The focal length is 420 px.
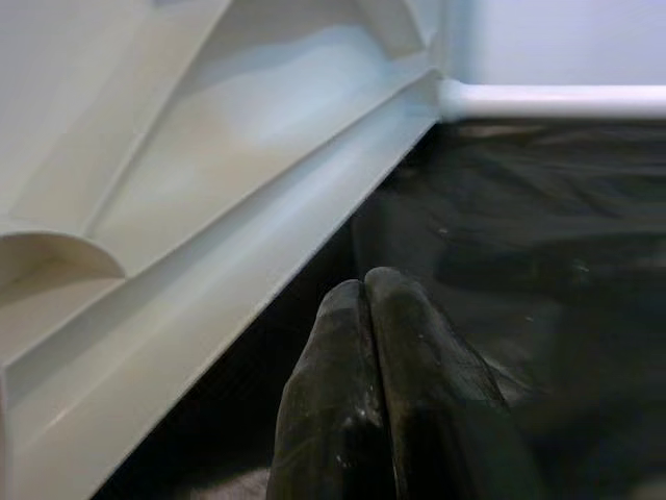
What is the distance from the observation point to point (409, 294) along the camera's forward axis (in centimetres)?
7.9

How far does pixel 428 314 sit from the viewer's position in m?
0.07

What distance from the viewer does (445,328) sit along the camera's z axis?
70 mm

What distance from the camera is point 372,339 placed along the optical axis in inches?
2.77

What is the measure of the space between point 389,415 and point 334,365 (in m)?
0.01

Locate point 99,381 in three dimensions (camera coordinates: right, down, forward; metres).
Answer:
(-0.074, 0.044, 0.132)

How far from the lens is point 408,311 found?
0.07 m

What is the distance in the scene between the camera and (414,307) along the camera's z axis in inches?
2.93

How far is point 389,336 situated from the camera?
0.07 meters

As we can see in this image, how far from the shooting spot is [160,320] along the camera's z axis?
0.14 meters

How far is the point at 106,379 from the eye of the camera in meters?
0.13

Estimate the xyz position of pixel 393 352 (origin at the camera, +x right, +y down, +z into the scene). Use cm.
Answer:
(0.9, 1.7, 6.5)

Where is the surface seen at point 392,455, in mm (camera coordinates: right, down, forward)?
(8, 29, 58)
